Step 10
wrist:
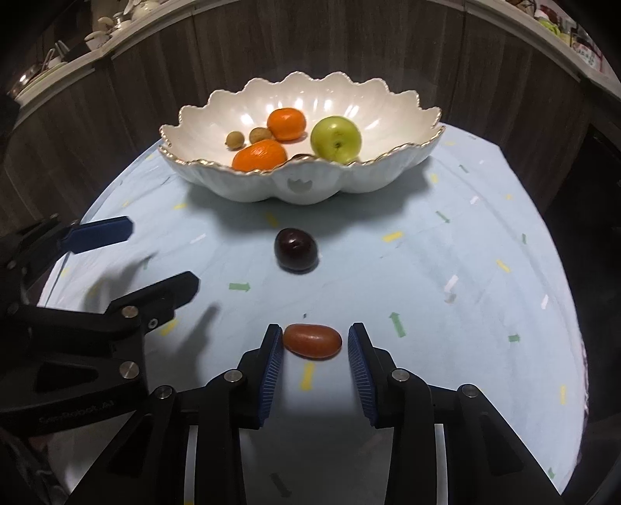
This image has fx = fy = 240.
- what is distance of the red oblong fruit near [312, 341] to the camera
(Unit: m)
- 0.114 m
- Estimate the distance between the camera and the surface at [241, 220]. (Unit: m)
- 0.185 m
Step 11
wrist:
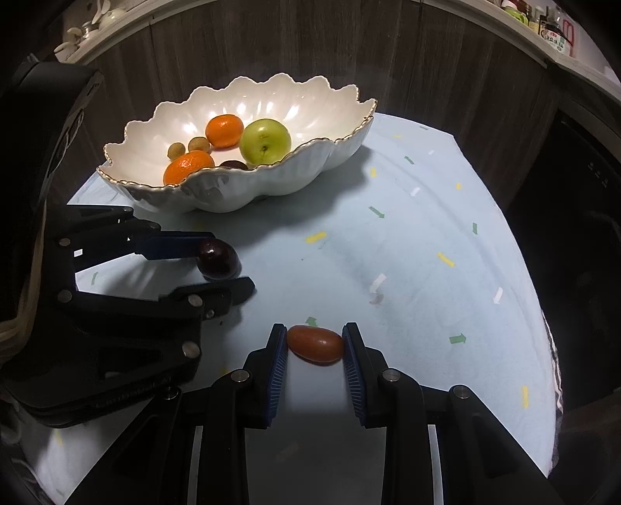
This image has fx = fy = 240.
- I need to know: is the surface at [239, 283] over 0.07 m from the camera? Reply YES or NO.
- YES
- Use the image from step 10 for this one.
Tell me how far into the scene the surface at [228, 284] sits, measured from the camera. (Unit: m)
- 0.152 m
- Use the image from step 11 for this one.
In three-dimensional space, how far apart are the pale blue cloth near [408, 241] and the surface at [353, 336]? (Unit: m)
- 0.097 m
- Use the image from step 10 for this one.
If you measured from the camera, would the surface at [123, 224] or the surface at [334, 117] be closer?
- The surface at [123, 224]
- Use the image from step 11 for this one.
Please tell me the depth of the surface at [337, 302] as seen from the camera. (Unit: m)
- 0.141 m
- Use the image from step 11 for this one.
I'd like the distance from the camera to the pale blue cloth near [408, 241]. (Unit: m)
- 0.169 m
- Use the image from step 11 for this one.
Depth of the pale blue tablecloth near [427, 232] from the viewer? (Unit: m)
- 0.174 m
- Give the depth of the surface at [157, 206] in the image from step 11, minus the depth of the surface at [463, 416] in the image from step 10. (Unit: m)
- 0.086 m
